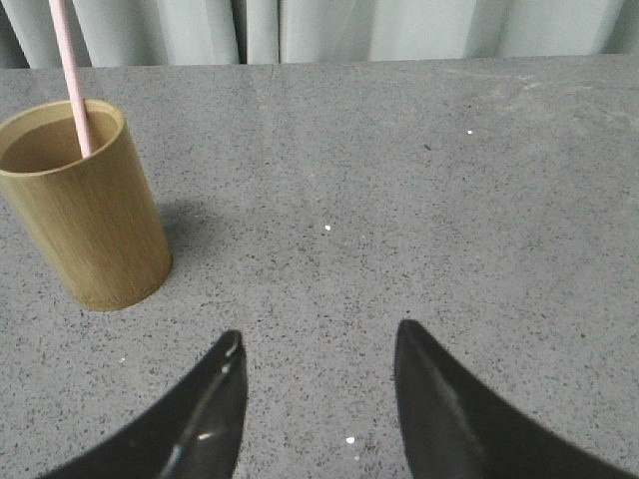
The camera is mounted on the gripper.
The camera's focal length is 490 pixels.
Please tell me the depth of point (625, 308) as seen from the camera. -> Roughly 35.2 cm.
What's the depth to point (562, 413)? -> Roughly 29.9 cm.
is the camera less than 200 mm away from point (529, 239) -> No.
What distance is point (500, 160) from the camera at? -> Roughly 47.8 cm.
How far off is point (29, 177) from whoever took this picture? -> Roughly 26.6 cm.
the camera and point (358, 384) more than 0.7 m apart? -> No.
